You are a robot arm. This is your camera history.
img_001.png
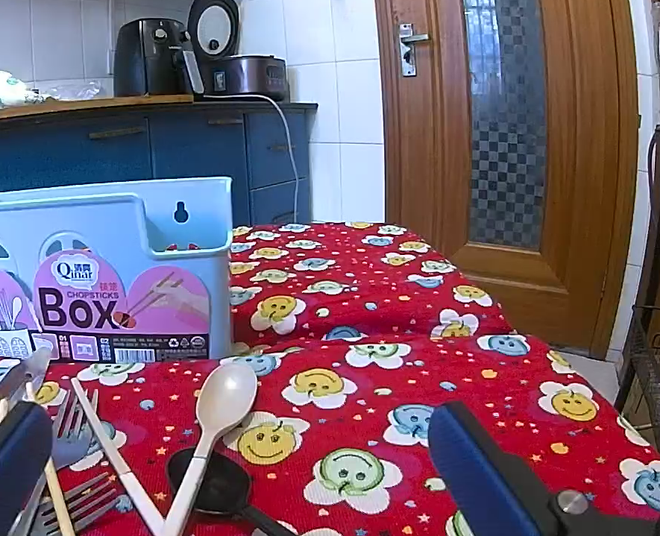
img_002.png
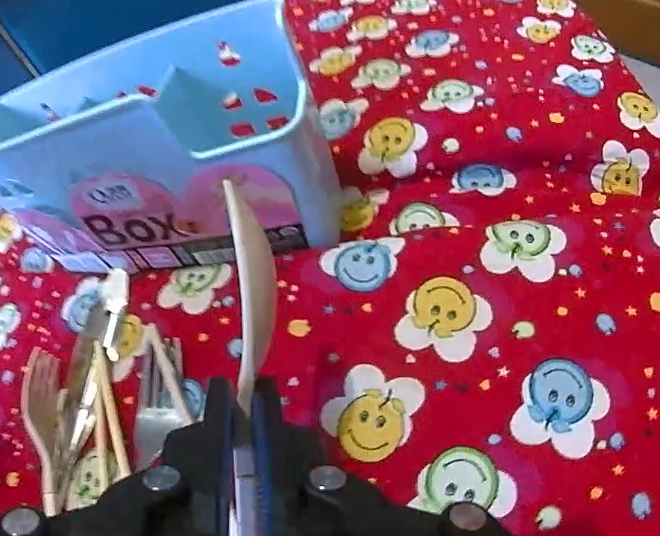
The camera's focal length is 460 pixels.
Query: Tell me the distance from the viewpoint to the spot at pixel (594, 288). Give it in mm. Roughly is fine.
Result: Looks like 172 millimeters.
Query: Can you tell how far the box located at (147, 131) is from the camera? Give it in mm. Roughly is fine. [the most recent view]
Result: The box located at (147, 131) sits about 165 millimeters away.
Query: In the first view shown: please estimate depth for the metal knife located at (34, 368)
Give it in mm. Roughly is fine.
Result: Estimated at 233 millimeters.
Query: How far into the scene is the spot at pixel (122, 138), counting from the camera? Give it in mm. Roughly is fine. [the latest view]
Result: It's about 167 millimeters away.
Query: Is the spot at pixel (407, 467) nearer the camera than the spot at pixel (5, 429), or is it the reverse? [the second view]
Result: The nearer one is the spot at pixel (407, 467).
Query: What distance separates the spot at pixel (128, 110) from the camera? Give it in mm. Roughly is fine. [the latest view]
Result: The depth is 156 millimeters.
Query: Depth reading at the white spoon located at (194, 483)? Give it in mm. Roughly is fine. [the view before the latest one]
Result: Approximately 152 millimeters.
